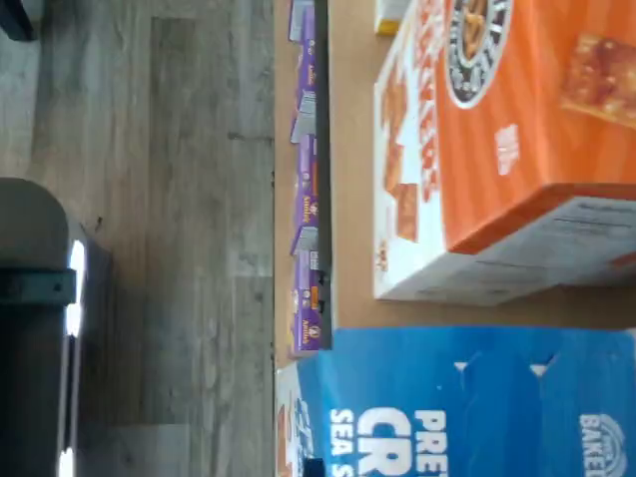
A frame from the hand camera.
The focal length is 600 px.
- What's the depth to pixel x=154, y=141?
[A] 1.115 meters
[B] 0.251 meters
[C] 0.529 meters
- A
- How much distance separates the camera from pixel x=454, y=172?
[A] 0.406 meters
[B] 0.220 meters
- B
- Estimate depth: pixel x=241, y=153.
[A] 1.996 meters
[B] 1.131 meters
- B
